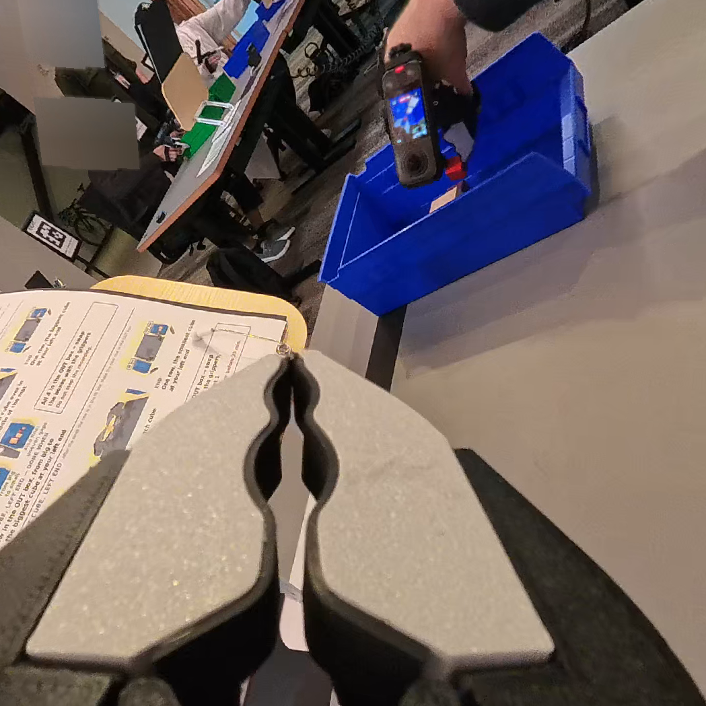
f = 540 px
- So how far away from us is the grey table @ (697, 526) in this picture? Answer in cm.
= 35
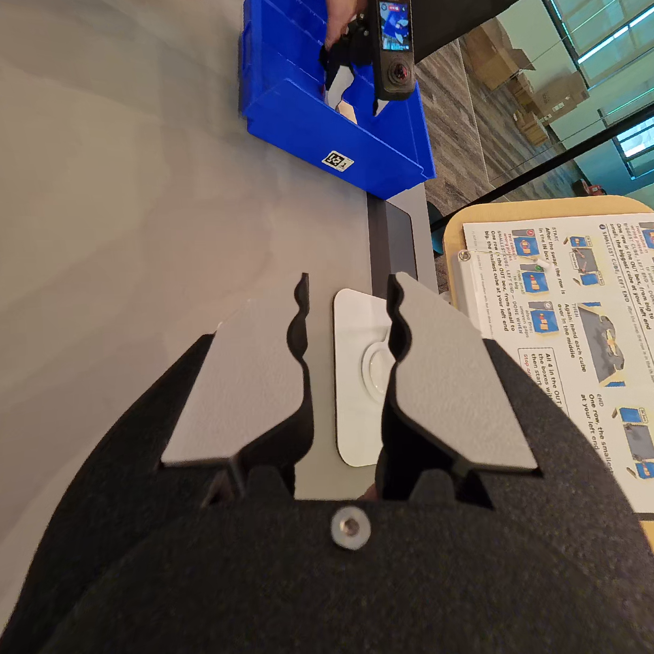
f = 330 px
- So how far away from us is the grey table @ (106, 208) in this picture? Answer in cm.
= 30
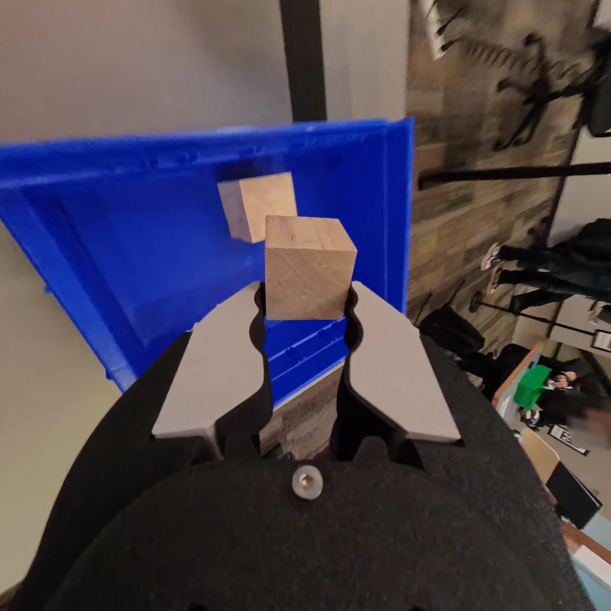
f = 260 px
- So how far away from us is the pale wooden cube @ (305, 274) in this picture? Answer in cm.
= 11
